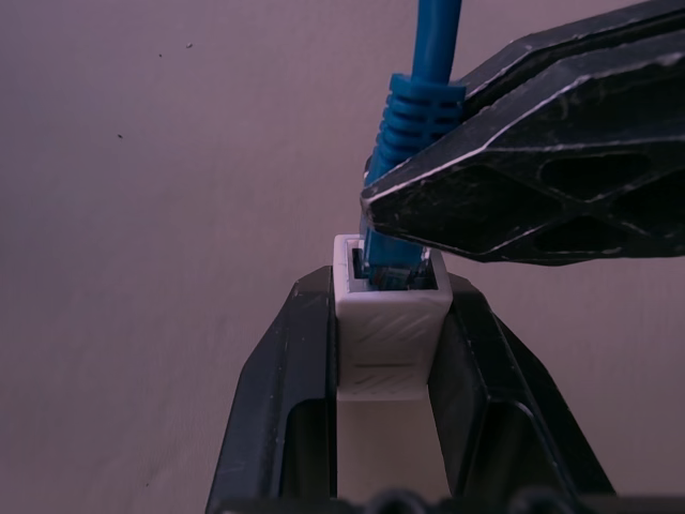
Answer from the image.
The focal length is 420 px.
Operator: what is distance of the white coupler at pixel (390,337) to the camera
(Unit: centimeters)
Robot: 7.9 centimetres.
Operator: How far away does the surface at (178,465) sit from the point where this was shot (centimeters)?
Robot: 9.0 centimetres.
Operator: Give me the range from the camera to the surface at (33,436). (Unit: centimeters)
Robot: 8.8 centimetres.
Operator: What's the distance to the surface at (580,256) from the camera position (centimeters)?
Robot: 6.1 centimetres.
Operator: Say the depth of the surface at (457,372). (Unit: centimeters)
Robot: 6.8 centimetres.
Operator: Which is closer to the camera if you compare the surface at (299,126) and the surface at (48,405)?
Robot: The surface at (48,405).
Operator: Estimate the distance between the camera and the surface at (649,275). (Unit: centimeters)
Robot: 13.0 centimetres.
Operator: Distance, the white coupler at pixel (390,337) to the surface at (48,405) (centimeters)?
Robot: 7.5 centimetres.
